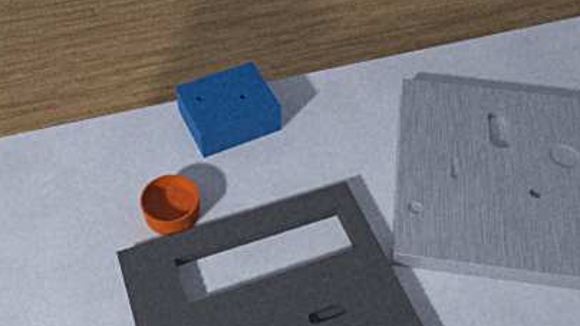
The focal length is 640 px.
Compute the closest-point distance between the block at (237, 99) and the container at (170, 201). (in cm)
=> 3.7cm
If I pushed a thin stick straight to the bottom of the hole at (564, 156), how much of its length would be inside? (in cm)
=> 0.3cm
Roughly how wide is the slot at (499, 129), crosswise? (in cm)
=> 1.9cm
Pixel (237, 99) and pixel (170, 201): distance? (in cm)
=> 10.8cm
